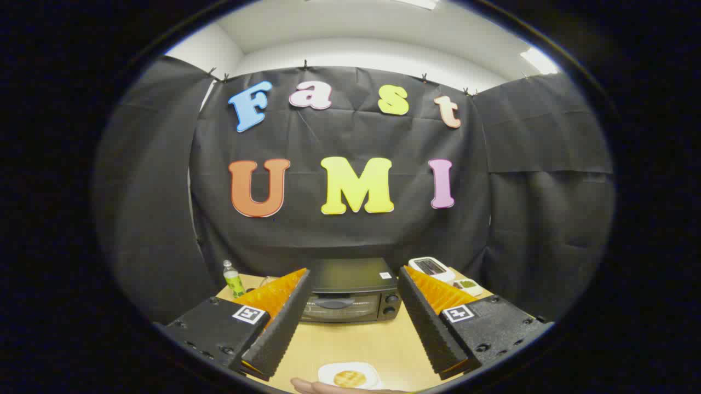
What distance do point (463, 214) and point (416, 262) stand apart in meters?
0.56

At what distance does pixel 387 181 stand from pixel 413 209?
0.684 feet

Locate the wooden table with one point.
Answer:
[361, 342]

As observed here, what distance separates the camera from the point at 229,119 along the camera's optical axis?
73.0cm

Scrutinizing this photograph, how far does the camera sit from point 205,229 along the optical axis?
680 mm

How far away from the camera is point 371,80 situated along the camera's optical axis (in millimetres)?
884

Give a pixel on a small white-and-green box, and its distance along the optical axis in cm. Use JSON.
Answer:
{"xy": [467, 285], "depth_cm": 58.2}

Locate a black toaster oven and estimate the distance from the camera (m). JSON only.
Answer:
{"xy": [350, 290], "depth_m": 0.411}

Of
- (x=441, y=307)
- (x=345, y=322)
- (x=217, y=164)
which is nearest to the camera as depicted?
(x=441, y=307)

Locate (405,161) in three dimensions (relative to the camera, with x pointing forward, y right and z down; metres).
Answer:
(0.902, 0.269, -0.261)

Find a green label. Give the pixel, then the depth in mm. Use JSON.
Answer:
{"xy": [233, 279], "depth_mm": 465}

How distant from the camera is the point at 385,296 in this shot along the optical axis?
416 millimetres

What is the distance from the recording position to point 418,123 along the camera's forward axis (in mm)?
936

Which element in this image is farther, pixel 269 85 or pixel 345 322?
pixel 269 85

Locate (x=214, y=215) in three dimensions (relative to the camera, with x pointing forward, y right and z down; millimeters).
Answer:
(686, -688, 64)

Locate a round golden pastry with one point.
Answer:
[349,378]

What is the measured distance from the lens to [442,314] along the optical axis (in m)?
0.06

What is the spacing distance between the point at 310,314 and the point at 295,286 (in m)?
0.44

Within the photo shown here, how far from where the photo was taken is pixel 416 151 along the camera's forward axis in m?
0.91

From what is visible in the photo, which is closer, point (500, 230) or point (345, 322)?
point (345, 322)

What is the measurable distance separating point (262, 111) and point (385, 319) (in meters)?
1.22

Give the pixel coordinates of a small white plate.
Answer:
[328, 373]

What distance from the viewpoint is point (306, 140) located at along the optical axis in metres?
0.82
